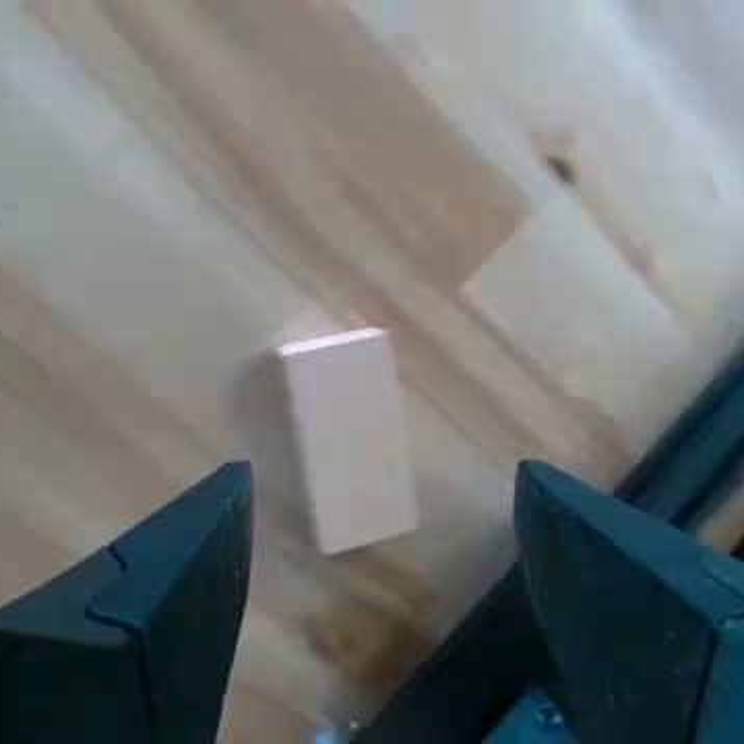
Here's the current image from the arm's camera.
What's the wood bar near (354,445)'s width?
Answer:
31 millimetres or so.
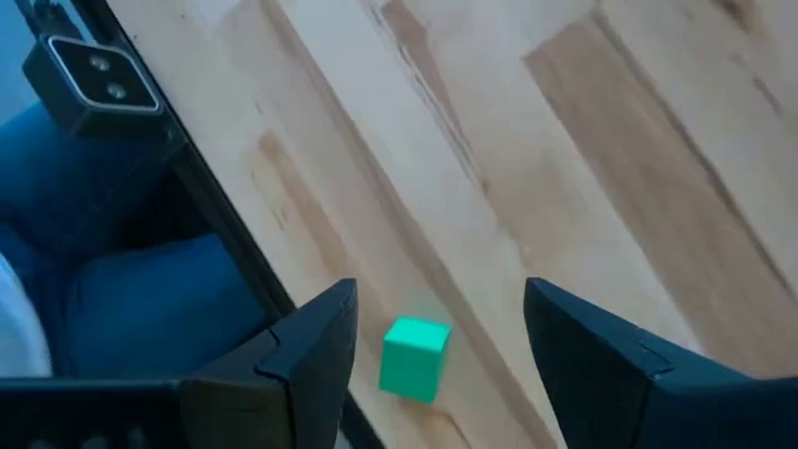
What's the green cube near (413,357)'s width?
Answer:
32 millimetres or so.
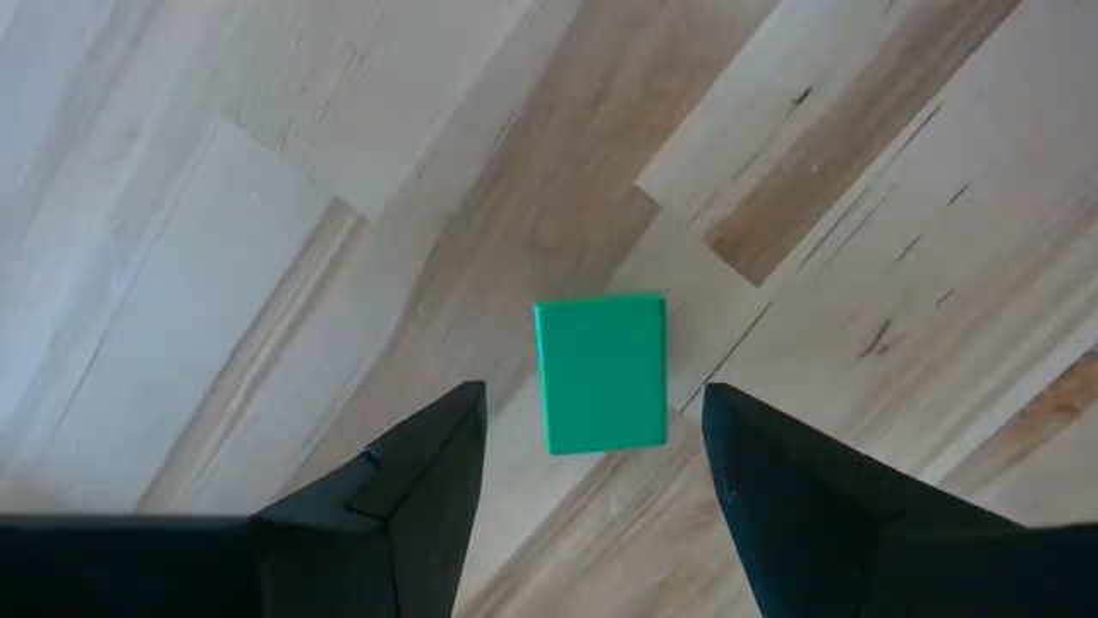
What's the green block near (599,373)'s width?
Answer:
30 millimetres or so.
